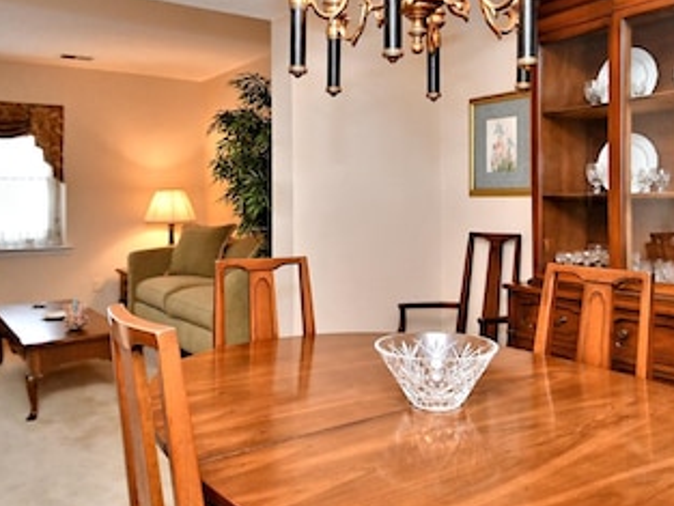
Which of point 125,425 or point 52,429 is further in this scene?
point 52,429

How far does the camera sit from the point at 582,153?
8.72 feet

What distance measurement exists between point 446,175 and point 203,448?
286cm

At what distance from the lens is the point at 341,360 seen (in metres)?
1.79

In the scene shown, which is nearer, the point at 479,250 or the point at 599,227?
the point at 599,227

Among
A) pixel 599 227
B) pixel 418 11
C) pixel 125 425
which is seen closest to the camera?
pixel 125 425

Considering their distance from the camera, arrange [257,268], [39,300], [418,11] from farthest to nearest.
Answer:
[39,300] → [257,268] → [418,11]

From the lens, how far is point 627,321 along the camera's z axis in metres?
2.20

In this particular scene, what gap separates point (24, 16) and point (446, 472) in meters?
4.54

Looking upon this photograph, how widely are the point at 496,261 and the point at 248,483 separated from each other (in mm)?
2582

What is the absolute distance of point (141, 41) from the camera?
16.8 feet

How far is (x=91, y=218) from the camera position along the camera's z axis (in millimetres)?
6326

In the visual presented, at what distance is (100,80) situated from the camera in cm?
627

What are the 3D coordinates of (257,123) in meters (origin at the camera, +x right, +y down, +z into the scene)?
(-0.51, -0.85, 4.25)

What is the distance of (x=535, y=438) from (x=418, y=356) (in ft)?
1.33

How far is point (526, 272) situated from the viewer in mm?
3275

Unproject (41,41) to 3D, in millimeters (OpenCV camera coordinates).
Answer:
(-2273, -1650, 5175)

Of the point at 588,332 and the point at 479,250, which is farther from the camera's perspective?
the point at 479,250

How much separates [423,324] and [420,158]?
3.18 ft

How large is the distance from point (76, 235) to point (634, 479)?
6016 mm

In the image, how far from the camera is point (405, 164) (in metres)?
3.69

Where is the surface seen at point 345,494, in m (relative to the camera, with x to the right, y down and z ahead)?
(0.02, 0.35, 0.98)

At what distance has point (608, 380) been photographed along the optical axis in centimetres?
156
